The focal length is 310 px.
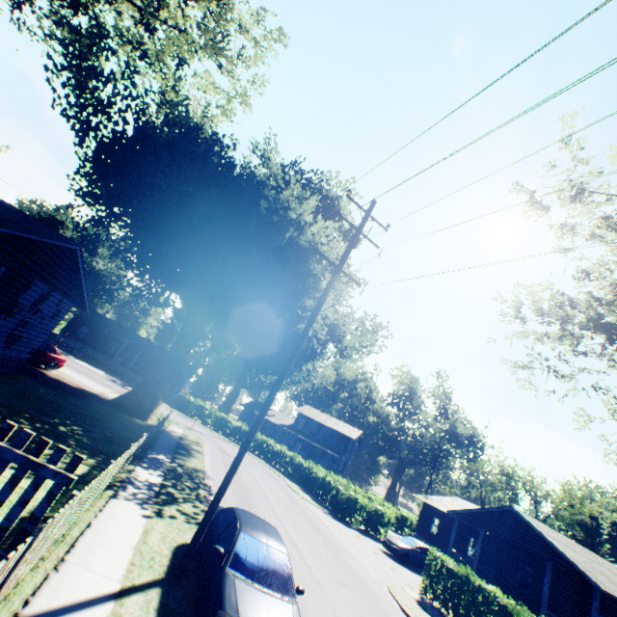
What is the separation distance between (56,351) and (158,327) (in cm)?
6088

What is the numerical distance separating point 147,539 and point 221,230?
16142 millimetres

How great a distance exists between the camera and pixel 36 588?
4773 mm

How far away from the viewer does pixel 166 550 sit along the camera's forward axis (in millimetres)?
7590

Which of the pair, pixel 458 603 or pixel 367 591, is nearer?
pixel 367 591

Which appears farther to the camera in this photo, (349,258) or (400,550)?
(349,258)

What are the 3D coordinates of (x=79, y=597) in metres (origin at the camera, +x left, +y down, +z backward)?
(3.73, 4.71, -5.03)

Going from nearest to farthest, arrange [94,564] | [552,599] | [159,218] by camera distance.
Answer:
[94,564], [159,218], [552,599]

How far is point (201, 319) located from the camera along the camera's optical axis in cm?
2552

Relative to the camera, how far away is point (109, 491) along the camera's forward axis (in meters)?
9.02

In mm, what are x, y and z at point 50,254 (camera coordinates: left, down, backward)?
(11546, -2396, -13812)

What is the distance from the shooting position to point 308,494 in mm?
28453

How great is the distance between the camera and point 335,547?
16.2 m

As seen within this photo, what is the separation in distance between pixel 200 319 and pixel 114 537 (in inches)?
765

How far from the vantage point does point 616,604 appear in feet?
63.2

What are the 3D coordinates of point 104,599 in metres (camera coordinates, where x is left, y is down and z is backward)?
(3.47, 4.95, -5.25)

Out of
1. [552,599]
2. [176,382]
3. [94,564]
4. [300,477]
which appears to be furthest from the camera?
[176,382]

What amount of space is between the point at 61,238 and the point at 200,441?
18.6 meters

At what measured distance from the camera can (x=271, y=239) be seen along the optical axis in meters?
19.9

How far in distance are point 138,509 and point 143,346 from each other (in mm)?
44200

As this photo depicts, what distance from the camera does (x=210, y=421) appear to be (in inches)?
1596

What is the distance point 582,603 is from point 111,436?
1234 inches

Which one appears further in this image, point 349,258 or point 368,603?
point 349,258
